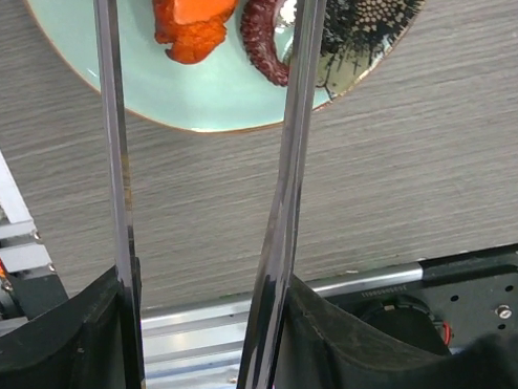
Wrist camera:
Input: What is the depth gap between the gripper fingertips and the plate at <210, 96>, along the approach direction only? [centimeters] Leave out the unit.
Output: 11.8
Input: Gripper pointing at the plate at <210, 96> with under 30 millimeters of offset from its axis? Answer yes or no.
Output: yes
